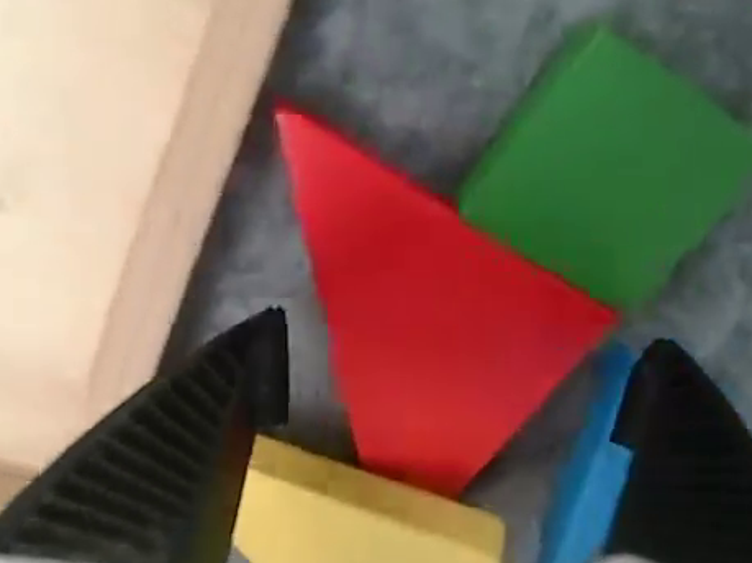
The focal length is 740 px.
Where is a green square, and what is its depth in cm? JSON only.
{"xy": [616, 166], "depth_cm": 11.8}
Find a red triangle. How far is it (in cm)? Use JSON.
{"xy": [456, 334], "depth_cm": 13.0}
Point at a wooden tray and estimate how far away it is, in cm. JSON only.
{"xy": [41, 15], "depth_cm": 11.6}
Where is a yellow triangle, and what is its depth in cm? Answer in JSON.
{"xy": [344, 539], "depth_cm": 13.8}
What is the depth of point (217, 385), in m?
0.11
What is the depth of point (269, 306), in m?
0.12
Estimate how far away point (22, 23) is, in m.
0.12
